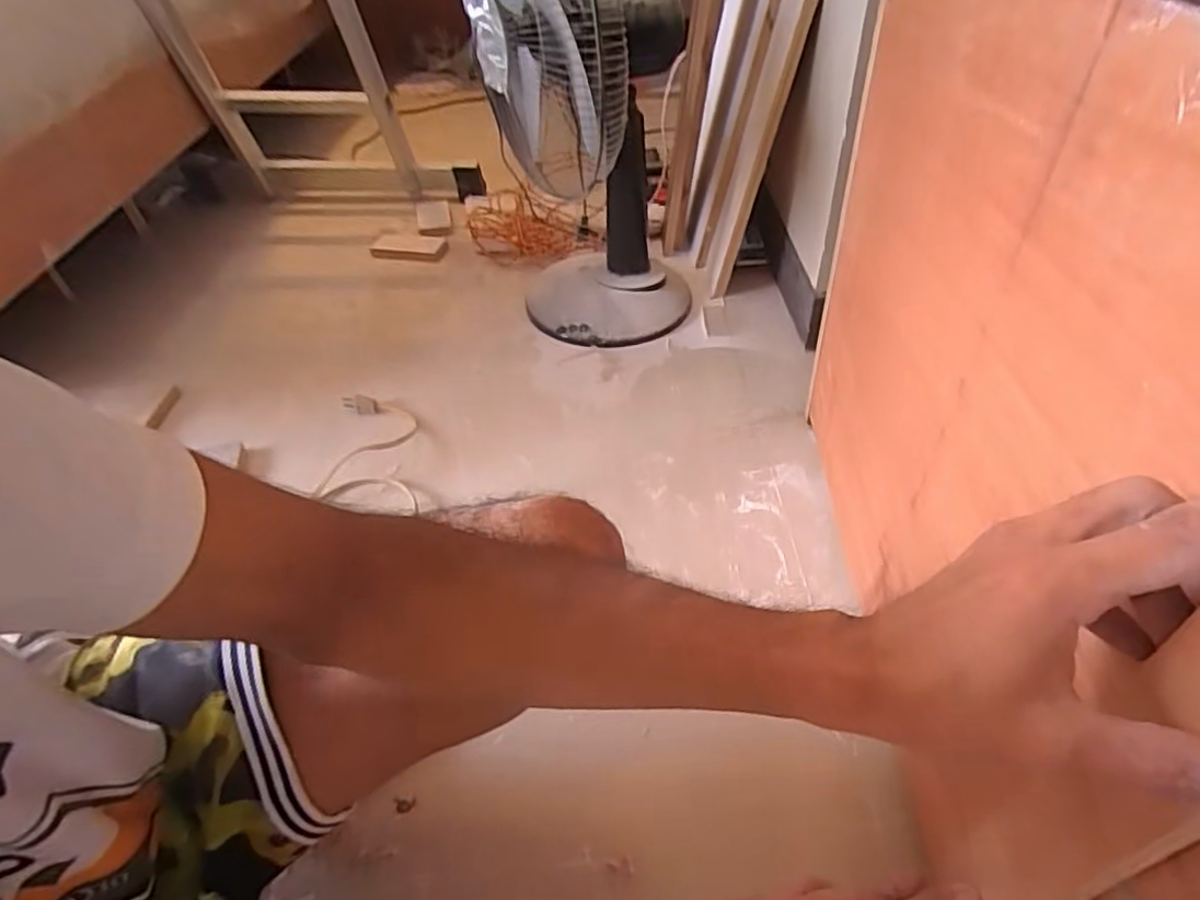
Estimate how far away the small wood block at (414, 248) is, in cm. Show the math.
Endpoints: (370, 246), (448, 251)
Actual span ≈ 15.5 cm
Apparent span = √((448 − 370)² + (251 − 246)²) = 78 px
Focal length ≈ 650 px
Depth = focal length × actual span ÷ apparent span = 650 × 15.5 ÷ 78 = 129.2 cm
